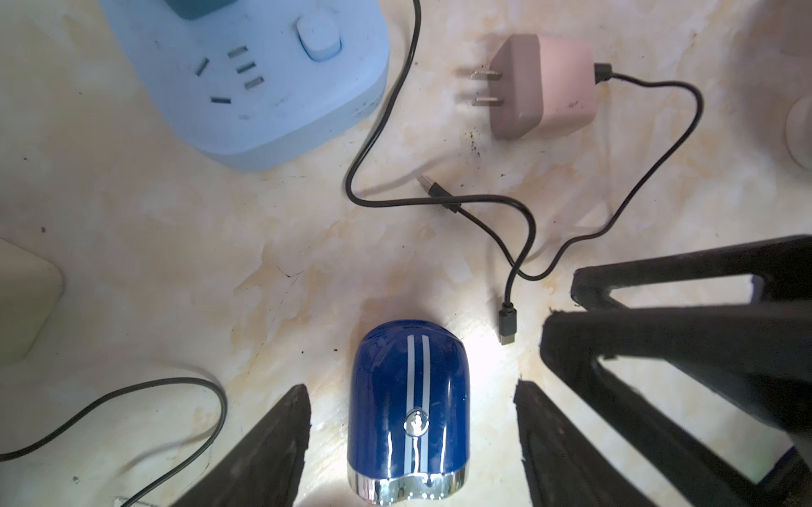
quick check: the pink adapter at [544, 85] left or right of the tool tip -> Right.
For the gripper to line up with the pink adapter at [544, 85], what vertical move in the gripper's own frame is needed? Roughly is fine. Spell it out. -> Up nine centimetres.
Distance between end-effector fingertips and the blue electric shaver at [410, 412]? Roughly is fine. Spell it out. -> Three centimetres.
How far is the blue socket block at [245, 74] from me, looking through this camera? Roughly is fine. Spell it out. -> Eleven centimetres.
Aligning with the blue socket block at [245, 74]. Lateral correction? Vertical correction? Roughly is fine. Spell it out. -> Left six centimetres, up nine centimetres.
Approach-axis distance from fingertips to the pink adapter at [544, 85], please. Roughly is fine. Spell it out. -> Nine centimetres.
